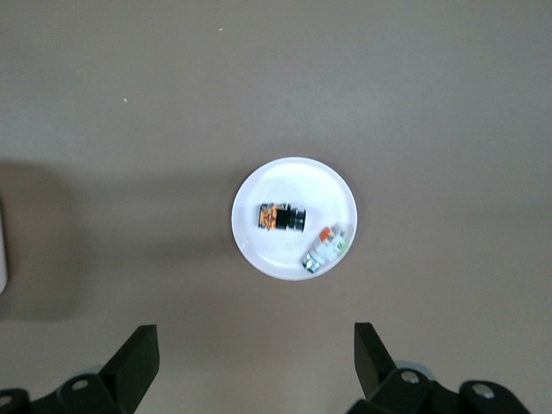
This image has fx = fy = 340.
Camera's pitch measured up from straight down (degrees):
11°
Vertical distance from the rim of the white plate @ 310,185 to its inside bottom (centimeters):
1.4cm
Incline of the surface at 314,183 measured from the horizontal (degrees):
4°
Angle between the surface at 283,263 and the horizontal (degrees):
17°
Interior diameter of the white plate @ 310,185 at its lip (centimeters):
17.6cm
